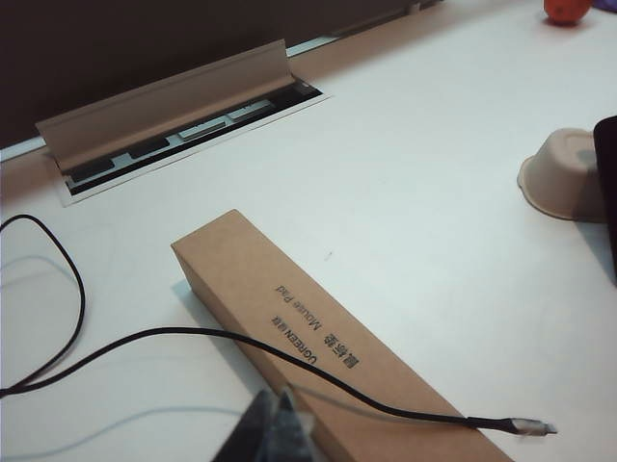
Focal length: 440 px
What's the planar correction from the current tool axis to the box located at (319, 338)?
Move the gripper 1.0 centimeters right and 13.0 centimeters down.
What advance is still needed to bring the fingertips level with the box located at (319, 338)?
16.2 centimeters in the pointing direction.
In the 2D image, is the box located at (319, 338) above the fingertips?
Yes.
